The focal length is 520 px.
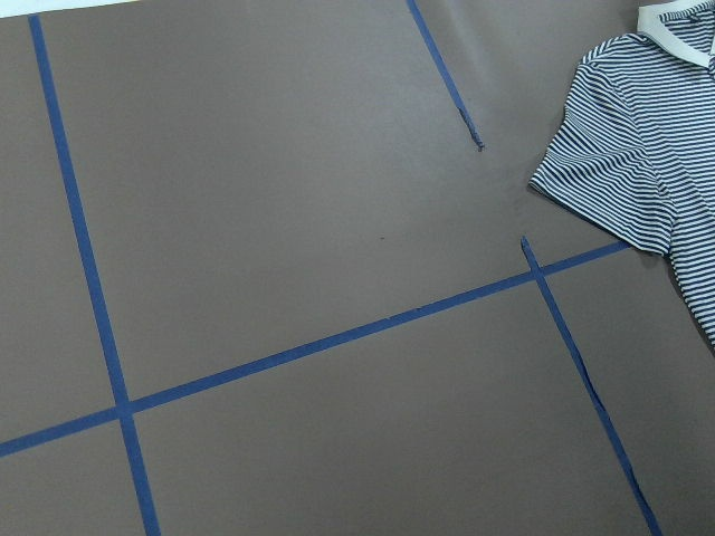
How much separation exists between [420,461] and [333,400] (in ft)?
0.301

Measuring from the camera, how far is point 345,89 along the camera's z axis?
55.6cm

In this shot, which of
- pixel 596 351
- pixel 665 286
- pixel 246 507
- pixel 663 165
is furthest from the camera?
pixel 663 165

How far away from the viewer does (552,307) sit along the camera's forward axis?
52.2cm

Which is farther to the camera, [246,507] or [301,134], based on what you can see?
[301,134]

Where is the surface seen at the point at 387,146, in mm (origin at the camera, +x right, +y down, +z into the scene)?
(30, -130, 543)

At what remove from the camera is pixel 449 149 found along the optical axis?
1.832 feet

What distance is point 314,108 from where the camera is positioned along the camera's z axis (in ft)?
1.772

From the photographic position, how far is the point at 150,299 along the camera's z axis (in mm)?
446

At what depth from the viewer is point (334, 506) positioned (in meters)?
0.424

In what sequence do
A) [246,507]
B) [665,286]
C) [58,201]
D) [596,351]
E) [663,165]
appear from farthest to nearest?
1. [663,165]
2. [665,286]
3. [596,351]
4. [58,201]
5. [246,507]

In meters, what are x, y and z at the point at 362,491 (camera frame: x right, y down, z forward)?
(0.004, 0.183, 0.431)

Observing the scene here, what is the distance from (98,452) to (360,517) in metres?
0.213

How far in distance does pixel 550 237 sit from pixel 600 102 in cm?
19.9

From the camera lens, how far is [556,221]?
0.556 metres

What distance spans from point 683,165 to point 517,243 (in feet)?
0.826

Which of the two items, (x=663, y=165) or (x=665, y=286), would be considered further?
(x=663, y=165)

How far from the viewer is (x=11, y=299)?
42.4 centimetres

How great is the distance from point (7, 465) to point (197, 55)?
407mm

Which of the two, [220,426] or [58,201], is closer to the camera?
[220,426]

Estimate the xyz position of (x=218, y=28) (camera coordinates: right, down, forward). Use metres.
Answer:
(-0.148, -0.256, 0.548)

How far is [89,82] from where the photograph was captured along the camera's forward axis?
500mm

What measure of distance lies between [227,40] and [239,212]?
19.8 centimetres
